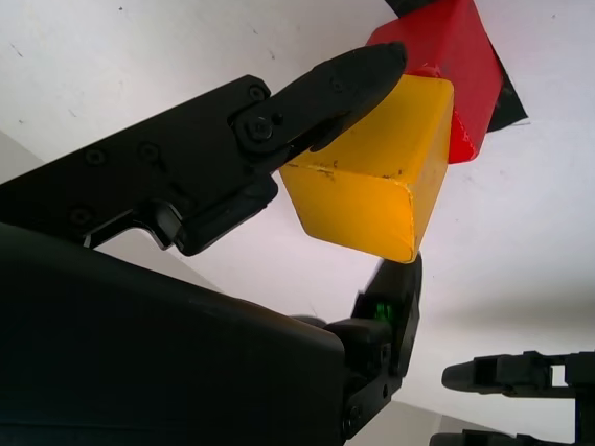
Operator: Which of these is closer to the viewer: pixel (x=172, y=338) or pixel (x=440, y=237)?
1) pixel (x=440, y=237) 2) pixel (x=172, y=338)
Robot: 2
Operator: Estimate the distance from the camera to pixel (x=133, y=14).
1) 44.7cm 2) 25.4cm
Robot: 2
Operator: Answer this for the image: pixel (x=96, y=113) closer to the camera than pixel (x=580, y=401)?
1) Yes 2) No
Robot: 2
Operator: Give an estimate of the distance between pixel (x=96, y=113) and pixel (x=13, y=104).
1) 14.4cm 2) 8.5cm
Robot: 1
Operator: Need depth of pixel (x=13, y=104) from the camera.
1) 29.3cm 2) 68.9cm 3) 45.0cm
Robot: 3
